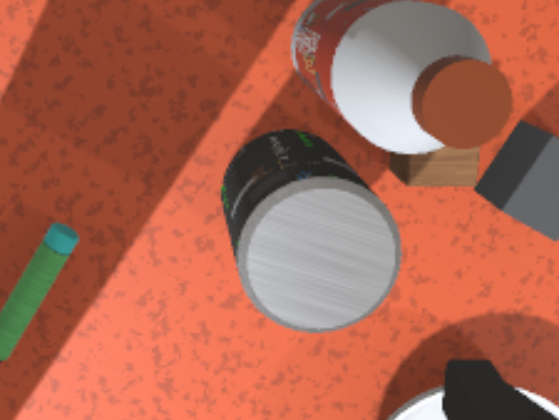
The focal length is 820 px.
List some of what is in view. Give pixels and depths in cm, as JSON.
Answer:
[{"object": "marker", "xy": [26, 296], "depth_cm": 45.6}, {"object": "bottle", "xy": [401, 70], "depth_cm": 30.3}, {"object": "can", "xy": [309, 232], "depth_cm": 36.8}, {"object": "block", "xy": [540, 180], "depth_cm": 45.1}]

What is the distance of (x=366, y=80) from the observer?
31.7cm

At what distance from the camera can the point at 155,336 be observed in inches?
19.41

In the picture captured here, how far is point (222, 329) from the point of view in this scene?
49.7 cm

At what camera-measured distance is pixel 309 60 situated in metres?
0.398
